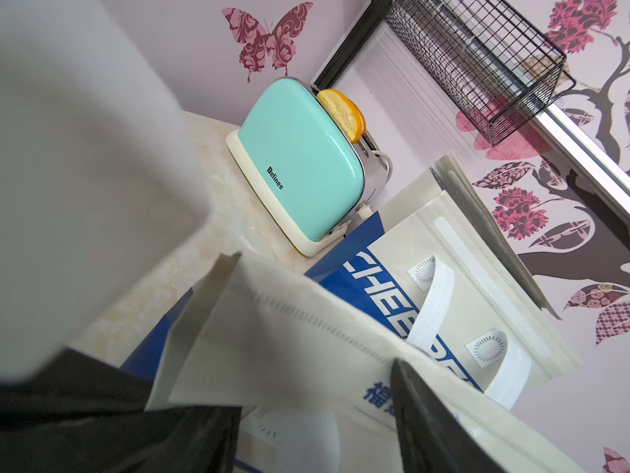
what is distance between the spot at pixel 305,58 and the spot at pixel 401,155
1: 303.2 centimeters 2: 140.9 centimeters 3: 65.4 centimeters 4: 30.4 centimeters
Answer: 4
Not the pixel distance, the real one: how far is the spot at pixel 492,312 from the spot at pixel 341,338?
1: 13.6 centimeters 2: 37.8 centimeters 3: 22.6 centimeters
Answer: 3
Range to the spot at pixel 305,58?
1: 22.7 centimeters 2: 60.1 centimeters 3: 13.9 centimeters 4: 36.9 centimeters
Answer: 2
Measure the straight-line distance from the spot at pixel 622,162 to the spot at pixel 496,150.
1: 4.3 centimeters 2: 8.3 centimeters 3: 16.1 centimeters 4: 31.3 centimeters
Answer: 3
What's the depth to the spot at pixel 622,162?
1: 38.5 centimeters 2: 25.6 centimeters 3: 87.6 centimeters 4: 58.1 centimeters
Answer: 1
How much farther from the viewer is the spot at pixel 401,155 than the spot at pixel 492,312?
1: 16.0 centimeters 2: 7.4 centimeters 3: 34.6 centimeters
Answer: 3
